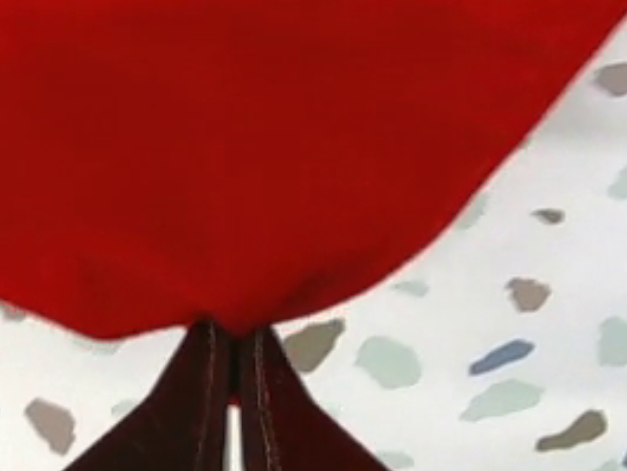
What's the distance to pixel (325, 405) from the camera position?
Looking through the camera, pixel (325, 405) is about 23.9 centimetres away.
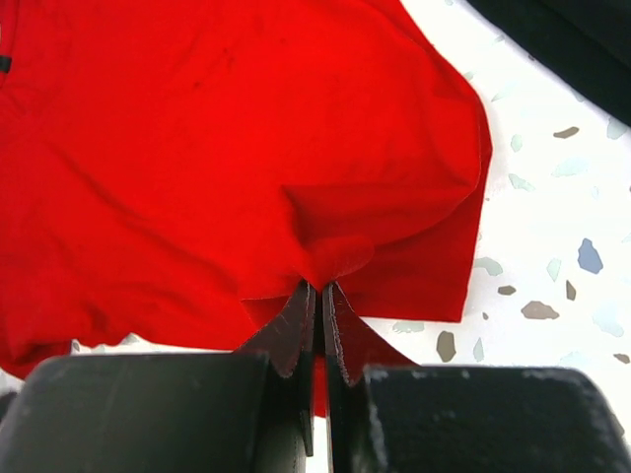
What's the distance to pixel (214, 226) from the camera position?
Looking through the camera, pixel (214, 226) is about 32.8 centimetres away.
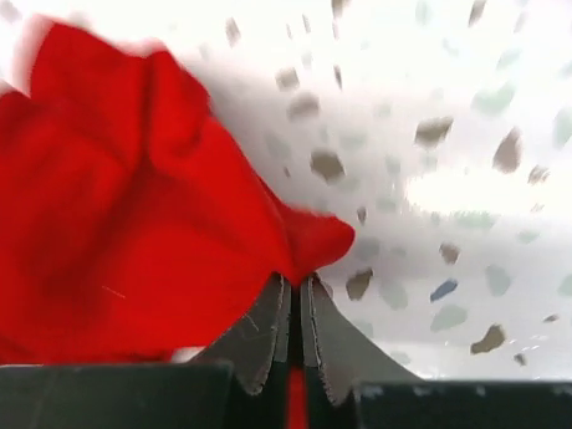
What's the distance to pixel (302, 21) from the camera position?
Looking through the camera, pixel (302, 21) is about 29.4 centimetres away.
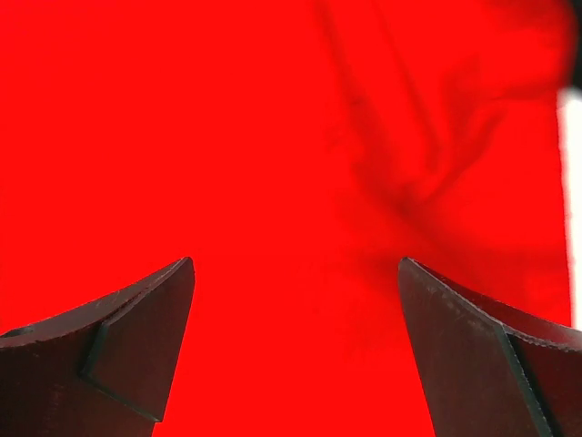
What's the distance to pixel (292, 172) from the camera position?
Looking through the camera, pixel (292, 172) is about 23.2 centimetres away.
